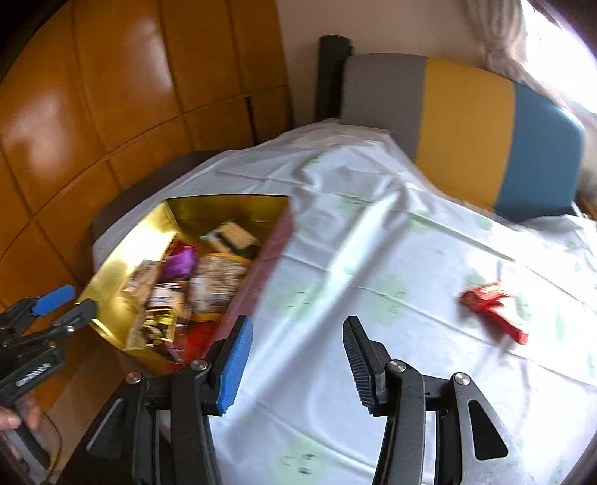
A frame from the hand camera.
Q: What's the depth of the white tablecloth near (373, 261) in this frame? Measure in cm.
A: 28.4 centimetres
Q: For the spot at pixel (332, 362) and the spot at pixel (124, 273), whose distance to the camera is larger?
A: the spot at pixel (124, 273)
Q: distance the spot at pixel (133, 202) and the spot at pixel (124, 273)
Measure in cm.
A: 37.5 centimetres
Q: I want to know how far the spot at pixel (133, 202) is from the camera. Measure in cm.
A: 56.4 centimetres
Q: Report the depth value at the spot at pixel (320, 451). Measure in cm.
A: 14.1 centimetres
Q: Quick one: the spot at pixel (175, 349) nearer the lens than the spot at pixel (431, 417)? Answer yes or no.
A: no
